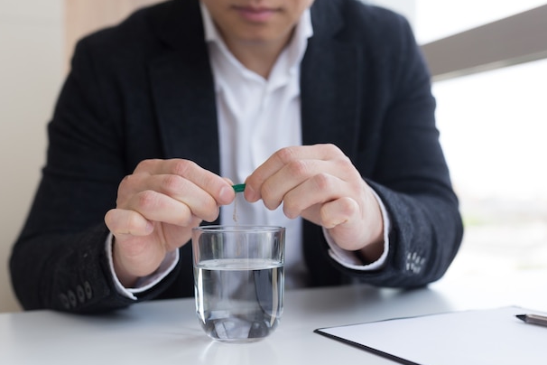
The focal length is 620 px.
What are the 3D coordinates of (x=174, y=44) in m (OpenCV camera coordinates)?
(-0.19, -0.26, 1.16)

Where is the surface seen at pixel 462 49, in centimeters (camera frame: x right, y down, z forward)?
(42, -30, 138)

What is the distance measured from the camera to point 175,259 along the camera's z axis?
2.65ft

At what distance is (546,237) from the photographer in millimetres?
1597

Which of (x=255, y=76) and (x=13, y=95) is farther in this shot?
(x=13, y=95)

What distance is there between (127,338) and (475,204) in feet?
4.14

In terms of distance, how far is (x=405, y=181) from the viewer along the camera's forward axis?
108cm

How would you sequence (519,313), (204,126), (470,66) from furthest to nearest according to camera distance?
(470,66) > (204,126) > (519,313)

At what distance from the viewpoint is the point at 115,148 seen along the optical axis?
114 centimetres

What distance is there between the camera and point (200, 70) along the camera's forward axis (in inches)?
44.9

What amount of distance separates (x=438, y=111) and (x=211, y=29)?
1.52ft

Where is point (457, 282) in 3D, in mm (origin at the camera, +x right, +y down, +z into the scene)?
(318, 173, 1067)

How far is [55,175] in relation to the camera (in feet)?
3.50

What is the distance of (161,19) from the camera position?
1.20 m

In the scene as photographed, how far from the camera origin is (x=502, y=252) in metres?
1.74

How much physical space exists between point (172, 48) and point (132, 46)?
0.08m

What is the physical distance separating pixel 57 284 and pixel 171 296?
1.11 ft

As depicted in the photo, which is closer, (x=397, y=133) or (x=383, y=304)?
(x=383, y=304)

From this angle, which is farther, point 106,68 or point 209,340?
point 106,68

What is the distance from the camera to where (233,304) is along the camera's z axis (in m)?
0.61

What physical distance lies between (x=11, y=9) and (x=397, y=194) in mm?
1091

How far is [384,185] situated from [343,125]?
0.44 ft

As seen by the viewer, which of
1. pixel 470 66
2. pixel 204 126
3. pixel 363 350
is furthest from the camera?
pixel 470 66
